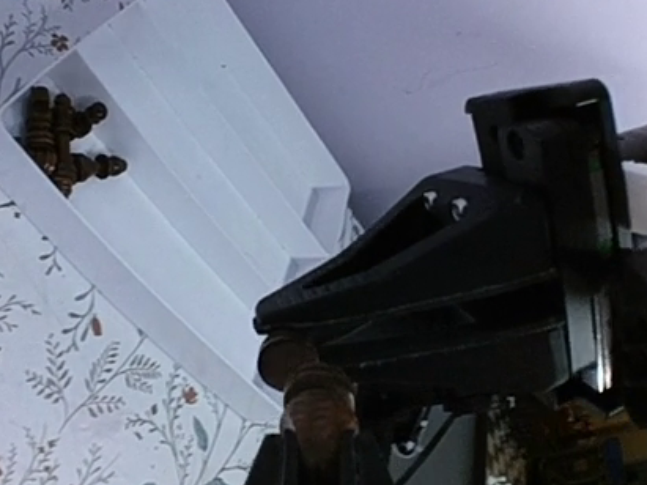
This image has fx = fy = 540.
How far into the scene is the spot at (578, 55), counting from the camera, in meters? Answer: ~0.495 meters.
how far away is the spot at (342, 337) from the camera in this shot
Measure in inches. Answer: ~5.6 inches.
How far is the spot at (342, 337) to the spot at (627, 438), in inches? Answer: ~145.2 inches.
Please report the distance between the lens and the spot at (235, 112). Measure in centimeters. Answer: ~44.8 centimeters.
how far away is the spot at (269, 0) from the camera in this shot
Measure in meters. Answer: ~0.531 meters.
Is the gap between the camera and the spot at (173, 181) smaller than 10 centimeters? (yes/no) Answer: No.
